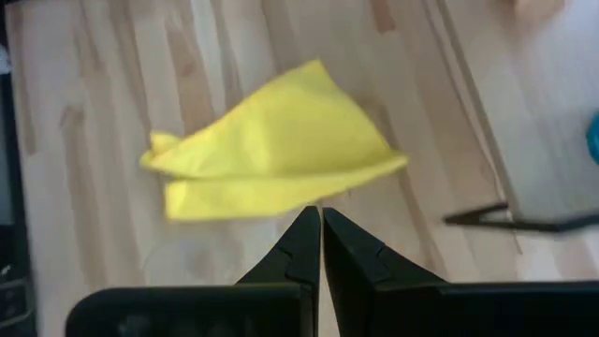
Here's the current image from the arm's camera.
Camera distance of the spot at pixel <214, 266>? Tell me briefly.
37 centimeters or so.
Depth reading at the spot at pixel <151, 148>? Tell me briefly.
Approximately 38 centimeters.
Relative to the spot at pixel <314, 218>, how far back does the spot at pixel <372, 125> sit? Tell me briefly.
29 centimeters farther.
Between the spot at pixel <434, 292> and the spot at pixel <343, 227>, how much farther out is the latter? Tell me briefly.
Estimated 5 centimeters.
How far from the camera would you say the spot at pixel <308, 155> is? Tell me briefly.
It's 38 centimeters away.
